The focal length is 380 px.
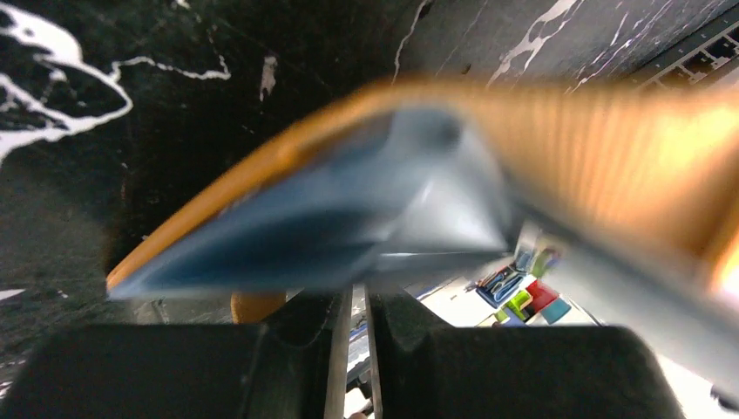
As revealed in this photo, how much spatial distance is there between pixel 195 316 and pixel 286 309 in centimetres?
4.7

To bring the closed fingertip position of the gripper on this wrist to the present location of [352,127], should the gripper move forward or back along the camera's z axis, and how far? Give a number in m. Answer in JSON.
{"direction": "back", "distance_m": 0.074}

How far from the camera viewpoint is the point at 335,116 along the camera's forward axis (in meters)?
0.073

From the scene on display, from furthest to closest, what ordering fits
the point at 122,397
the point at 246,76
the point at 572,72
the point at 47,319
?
the point at 572,72
the point at 47,319
the point at 246,76
the point at 122,397

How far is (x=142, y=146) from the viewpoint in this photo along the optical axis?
5.4 centimetres

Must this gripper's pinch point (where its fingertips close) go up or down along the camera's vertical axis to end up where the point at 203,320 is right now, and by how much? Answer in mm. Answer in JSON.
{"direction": "down", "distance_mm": 18}

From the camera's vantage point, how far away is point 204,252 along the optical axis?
7.6 centimetres

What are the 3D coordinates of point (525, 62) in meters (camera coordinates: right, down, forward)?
(0.045, -0.041, 0.102)

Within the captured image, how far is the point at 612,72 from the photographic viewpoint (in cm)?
15.6

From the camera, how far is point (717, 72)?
17.1 cm

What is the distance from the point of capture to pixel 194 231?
0.237 feet

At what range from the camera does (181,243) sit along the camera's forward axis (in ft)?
0.238

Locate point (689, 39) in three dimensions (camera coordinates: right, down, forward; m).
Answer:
(0.156, -0.083, 0.178)

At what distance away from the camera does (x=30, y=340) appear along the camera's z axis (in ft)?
0.251

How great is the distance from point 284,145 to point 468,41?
0.044 m

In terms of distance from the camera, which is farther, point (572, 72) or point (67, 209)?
point (572, 72)

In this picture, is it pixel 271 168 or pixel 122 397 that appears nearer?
pixel 122 397

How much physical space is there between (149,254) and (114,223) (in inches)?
0.45

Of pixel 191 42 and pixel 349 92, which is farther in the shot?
pixel 349 92

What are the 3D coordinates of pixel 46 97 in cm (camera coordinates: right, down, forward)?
(-3.5, -1.3, 4.1)

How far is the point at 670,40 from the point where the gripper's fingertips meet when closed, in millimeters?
170

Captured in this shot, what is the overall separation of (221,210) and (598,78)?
158 millimetres

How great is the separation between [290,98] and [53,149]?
0.033m

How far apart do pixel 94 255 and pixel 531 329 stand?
2.81 inches

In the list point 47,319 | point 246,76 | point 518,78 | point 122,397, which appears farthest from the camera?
point 518,78

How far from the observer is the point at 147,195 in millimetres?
62

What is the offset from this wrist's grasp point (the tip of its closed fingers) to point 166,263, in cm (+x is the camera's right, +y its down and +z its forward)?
(-3.6, -0.8, -7.6)
